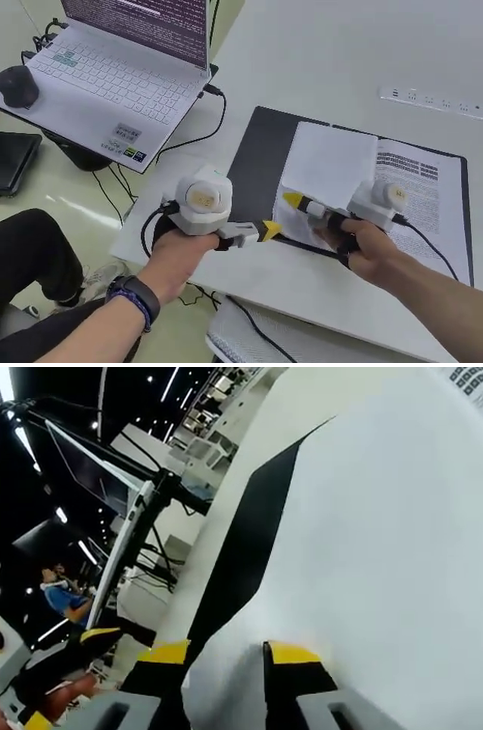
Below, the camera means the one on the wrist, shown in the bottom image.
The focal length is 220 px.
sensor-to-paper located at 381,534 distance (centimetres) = 11.1
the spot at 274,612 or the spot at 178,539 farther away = spot at 178,539
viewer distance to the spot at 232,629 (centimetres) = 19.5
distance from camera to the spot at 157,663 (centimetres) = 8.0
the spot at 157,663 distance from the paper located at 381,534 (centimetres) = 13.7
